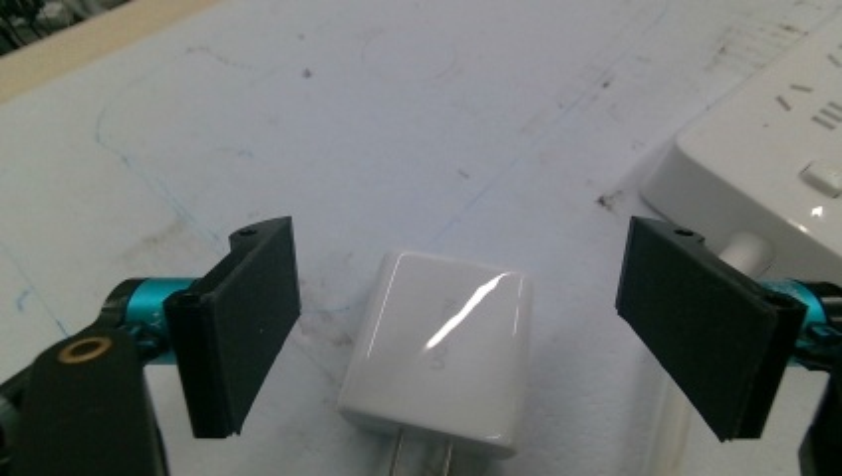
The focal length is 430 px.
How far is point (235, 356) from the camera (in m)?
0.075
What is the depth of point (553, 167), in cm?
18.4
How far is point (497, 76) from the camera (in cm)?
21.7
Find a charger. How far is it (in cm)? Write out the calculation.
Position in the image: (433, 385)
Edges: (353, 355), (526, 380)
Size in the image = √((526 − 353)² + (380 − 355)²) = 175 px
Real size ≈ 4.6 cm
Distance from the camera = focal length × real size ÷ size in the image = 430 × 4.6 ÷ 175 = 11.3 cm
